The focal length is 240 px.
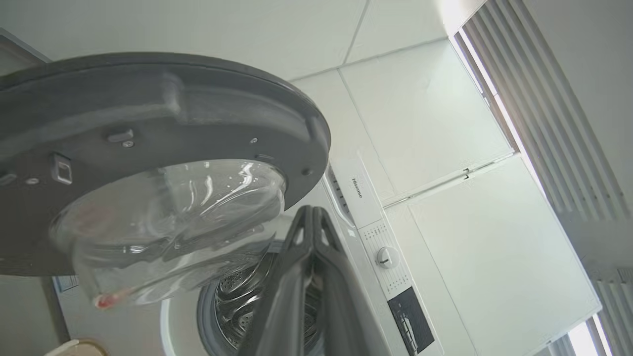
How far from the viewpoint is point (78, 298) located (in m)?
0.535

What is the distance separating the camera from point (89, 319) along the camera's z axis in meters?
0.519

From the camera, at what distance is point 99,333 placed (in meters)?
0.514

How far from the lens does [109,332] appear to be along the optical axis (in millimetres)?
516

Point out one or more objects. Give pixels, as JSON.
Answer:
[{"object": "door", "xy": [149, 99]}]

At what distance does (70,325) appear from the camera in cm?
51.3

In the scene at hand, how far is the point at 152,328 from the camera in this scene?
527mm
